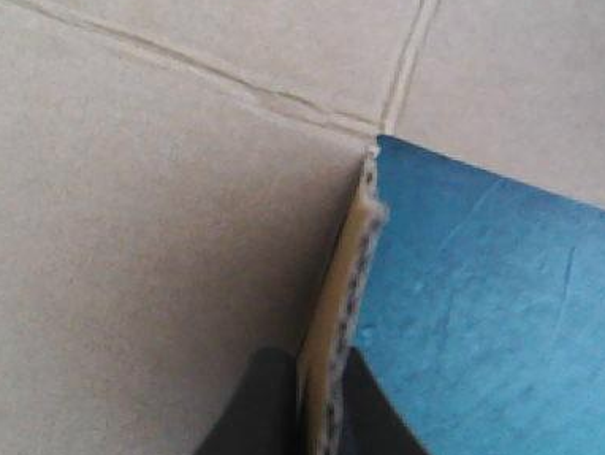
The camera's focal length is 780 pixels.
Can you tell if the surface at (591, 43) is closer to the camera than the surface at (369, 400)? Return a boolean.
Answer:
False
